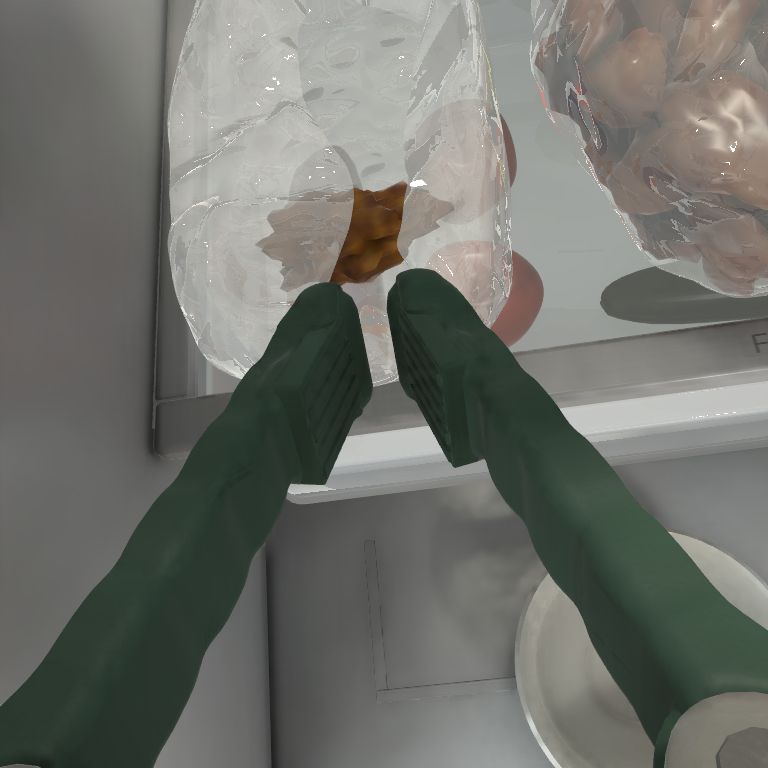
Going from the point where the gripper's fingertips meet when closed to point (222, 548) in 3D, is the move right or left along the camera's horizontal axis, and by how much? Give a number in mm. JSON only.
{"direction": "left", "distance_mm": 25}

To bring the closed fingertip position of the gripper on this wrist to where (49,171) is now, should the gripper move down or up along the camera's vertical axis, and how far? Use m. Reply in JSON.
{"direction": "up", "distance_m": 0.052}

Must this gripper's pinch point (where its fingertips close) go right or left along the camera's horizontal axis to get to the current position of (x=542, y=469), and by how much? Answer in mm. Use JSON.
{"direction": "right", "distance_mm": 25}

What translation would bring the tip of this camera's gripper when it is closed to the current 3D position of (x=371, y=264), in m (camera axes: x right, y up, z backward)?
(-0.003, 0.030, -0.076)

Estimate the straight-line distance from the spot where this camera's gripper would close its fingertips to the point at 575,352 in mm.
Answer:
99

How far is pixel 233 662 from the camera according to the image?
0.314m

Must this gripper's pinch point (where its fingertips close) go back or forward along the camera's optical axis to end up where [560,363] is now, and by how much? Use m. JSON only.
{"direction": "forward", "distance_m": 0.071}

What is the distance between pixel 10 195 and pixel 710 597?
19.1cm

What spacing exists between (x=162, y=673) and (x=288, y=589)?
11.29 inches

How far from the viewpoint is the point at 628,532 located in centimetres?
9.4

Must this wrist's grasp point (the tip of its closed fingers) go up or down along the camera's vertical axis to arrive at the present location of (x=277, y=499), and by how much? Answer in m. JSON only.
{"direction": "down", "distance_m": 0.034}

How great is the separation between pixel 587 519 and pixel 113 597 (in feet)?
0.219

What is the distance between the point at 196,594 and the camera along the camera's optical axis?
110 millimetres

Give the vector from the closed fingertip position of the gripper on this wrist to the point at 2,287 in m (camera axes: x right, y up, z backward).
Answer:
(-0.097, 0.013, -0.006)

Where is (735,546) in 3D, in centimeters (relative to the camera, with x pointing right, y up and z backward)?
(17.6, -8.1, -35.7)

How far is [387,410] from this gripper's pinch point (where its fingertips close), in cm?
7.6

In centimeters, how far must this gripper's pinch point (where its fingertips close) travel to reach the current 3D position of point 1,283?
9.8

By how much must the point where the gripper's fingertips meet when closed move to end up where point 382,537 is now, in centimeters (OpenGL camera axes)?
(0.0, -9.4, -20.5)

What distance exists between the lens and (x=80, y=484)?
20.7cm

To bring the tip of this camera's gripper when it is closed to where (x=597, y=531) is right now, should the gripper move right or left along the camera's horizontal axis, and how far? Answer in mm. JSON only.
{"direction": "right", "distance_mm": 30}
